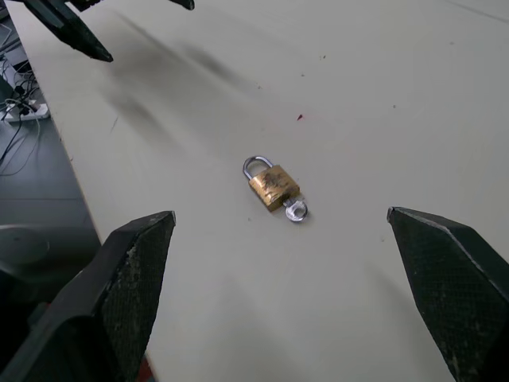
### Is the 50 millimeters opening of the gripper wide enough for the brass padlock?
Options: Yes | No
Yes

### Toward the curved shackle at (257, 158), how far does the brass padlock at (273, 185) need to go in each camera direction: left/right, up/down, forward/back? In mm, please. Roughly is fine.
left: 9 millimeters / up: 17 millimeters / forward: 22 millimeters

